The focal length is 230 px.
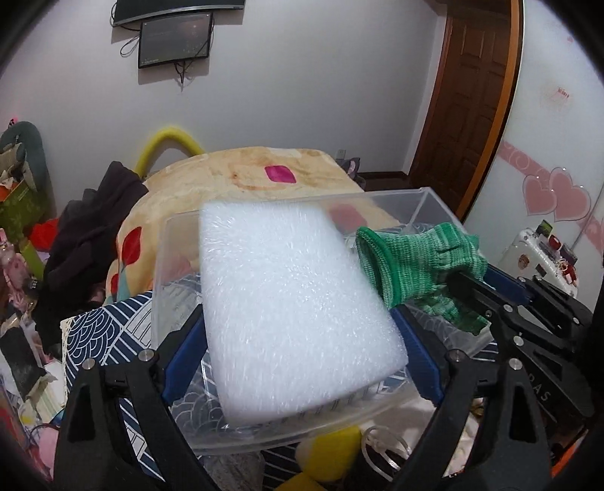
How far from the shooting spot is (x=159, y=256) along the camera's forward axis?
0.439ft

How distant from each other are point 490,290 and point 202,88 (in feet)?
4.76

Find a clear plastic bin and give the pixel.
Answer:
(427,203)

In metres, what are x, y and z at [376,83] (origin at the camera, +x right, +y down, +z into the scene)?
(0.571, -1.244, 1.417)

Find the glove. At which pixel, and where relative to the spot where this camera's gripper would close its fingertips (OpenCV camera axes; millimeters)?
(415, 264), offset (74, -21, 8)

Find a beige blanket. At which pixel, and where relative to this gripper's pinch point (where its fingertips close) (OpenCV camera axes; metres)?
[264, 173], offset (-0.114, -0.248, 0.547)

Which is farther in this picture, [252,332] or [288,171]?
[288,171]

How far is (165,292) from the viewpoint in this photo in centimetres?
12.6

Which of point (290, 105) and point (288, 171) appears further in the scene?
point (290, 105)

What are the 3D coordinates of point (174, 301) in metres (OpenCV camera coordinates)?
(-0.087, 0.039, 0.139)

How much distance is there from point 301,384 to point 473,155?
6.842 ft

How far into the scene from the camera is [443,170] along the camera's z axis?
1751 millimetres

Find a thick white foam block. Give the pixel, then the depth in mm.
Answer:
(291,302), 95 mm

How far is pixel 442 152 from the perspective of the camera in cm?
170.8

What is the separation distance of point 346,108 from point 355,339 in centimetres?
178.1

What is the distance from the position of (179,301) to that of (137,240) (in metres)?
0.37

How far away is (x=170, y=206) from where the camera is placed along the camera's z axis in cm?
44.7

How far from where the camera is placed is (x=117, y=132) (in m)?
0.91

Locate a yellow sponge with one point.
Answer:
(328, 453)

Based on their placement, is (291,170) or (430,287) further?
(291,170)

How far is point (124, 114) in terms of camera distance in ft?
2.82

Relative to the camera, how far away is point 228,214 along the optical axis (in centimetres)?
11.7
